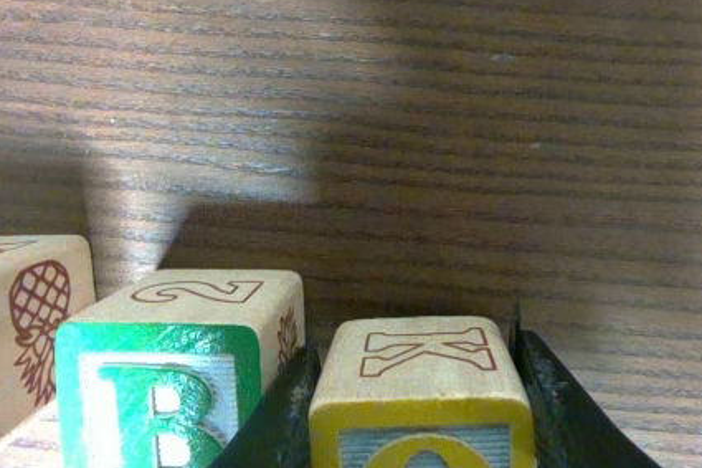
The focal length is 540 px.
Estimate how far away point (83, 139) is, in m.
0.103
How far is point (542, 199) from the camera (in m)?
0.102
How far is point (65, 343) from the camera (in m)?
0.075
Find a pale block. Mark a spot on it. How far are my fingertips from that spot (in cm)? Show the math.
Where the fingertips would meet: at (403, 391), depth ≈ 9.5 cm
Pale block: at (175, 351), depth ≈ 7.5 cm
Ahead = object depth − fingertip depth = 7.5 − 9.5 = -2.0 cm
Right of the fingertips ≈ -3.2 cm
Down from the fingertips ≈ -1.3 cm
Straight-line distance = √(ahead² + right² + down²) = √((-2.0)² + (-3.2)² + (-1.3)²) = 4.0 cm
